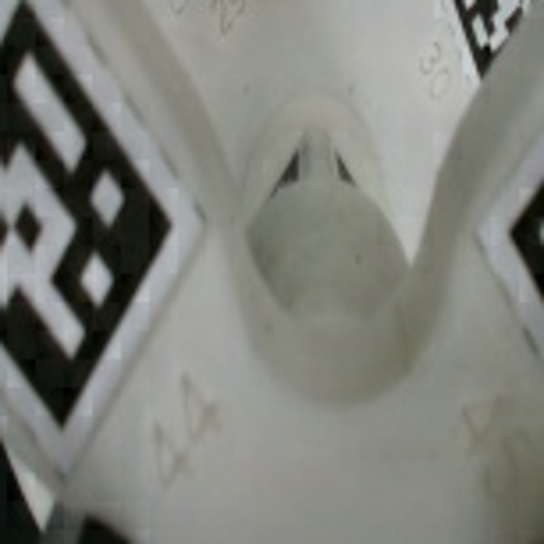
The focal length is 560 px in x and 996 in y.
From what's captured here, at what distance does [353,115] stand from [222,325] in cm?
9.1

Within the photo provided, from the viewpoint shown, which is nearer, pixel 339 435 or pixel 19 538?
pixel 339 435

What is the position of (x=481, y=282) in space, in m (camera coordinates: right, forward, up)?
(0.019, 0.050, -0.001)

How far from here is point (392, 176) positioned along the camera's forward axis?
14.0 cm

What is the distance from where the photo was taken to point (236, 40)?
13.6cm

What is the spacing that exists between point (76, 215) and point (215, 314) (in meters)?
0.013

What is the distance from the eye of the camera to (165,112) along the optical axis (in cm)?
4.9

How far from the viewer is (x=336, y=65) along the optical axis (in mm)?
135

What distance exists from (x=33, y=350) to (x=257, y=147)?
0.297ft

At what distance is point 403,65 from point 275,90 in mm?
31

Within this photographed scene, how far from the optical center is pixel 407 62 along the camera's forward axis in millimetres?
134

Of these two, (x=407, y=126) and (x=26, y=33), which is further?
(x=407, y=126)

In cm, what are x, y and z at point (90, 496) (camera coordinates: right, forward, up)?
(-1.8, 5.7, -1.2)

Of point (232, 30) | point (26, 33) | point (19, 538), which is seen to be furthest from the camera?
point (19, 538)

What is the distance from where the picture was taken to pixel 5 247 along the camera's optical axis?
5.1cm

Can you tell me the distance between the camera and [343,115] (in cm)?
13.5

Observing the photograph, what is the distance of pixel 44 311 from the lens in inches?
2.07

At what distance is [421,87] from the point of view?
0.442 ft

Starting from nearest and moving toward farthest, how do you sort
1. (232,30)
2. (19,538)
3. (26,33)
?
(26,33), (232,30), (19,538)

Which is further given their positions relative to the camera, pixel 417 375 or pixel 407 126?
pixel 407 126

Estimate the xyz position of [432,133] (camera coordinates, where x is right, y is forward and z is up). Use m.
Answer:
(0.040, 0.137, 0.019)
